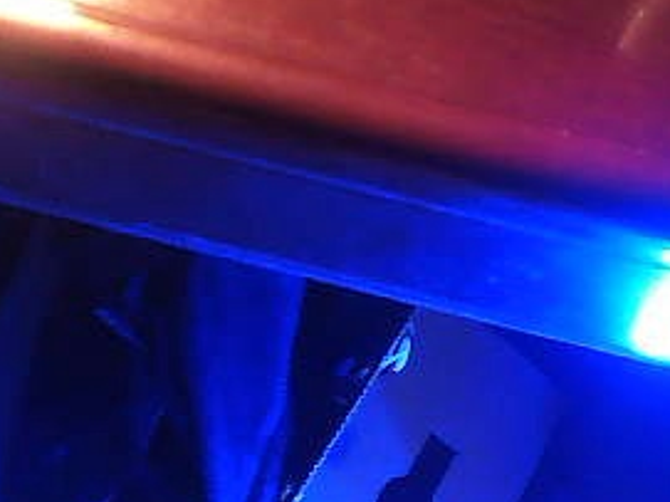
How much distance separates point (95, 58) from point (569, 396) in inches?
26.19

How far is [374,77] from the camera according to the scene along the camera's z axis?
9.73 inches

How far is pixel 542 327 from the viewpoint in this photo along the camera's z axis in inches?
10.83

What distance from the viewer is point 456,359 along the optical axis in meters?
0.854

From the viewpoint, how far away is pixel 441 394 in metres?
0.847

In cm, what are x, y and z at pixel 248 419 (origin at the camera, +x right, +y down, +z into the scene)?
(-5.2, 10.0, 68.7)

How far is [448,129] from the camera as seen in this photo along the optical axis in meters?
0.244

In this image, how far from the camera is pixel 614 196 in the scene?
24.2cm

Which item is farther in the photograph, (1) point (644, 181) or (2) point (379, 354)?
(2) point (379, 354)

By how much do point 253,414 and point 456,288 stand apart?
0.433 m

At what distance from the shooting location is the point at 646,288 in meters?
0.255

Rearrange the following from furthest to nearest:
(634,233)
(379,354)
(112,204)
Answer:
(379,354) → (112,204) → (634,233)

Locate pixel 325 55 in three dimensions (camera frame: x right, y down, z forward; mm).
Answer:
(-2, -44, 249)

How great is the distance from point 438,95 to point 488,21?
28mm

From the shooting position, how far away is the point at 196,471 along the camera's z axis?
0.717 meters

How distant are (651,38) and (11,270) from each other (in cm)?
91.1

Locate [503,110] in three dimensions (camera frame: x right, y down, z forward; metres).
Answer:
(0.038, -0.031, 0.247)

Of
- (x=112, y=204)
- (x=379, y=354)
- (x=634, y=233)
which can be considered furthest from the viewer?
(x=379, y=354)

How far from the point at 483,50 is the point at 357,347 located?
0.540 metres

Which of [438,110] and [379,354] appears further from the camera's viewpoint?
[379,354]

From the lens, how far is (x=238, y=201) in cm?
26.1

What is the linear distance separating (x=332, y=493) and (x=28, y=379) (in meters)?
0.316

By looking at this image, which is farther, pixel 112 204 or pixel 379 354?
pixel 379 354
